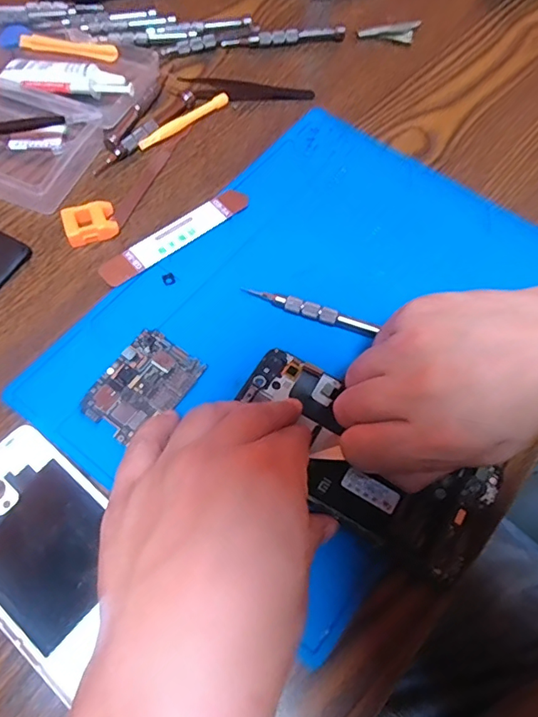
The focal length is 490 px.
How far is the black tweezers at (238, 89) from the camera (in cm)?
39.3
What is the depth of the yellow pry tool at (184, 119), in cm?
38.0
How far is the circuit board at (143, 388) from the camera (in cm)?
29.0
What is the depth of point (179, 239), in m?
0.334
